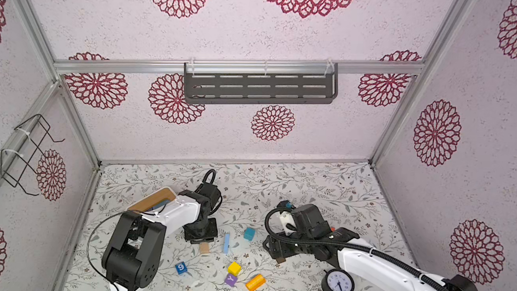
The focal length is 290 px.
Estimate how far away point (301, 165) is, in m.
1.23
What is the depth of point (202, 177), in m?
1.19
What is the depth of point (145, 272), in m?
0.54
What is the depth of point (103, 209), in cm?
108.8
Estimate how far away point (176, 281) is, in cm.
91.1
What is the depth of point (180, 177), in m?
1.19
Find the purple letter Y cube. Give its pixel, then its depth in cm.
(230, 279), 90.3 cm
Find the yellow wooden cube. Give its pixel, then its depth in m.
(234, 269), 0.916 m
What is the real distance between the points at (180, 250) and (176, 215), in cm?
37.5
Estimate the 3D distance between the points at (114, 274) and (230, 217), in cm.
55.2
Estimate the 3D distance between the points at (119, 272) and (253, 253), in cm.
51.7
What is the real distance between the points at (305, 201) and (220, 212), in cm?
32.3
